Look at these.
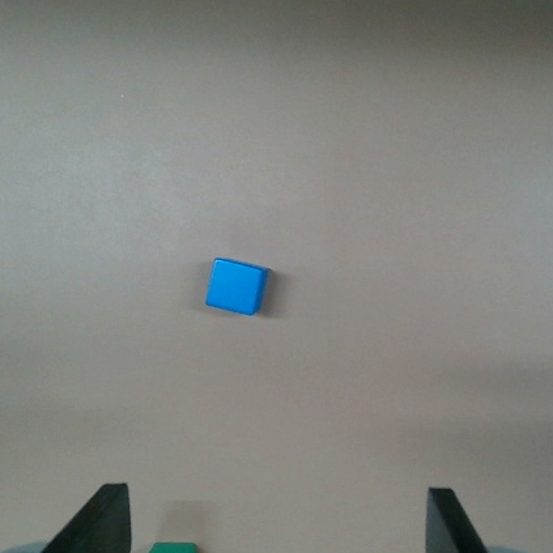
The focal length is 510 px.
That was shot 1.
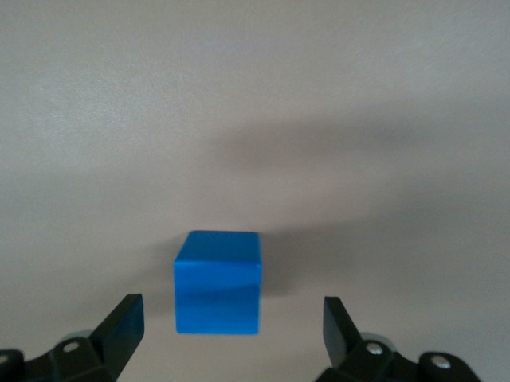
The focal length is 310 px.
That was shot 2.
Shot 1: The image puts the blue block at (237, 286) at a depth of 50.9cm.
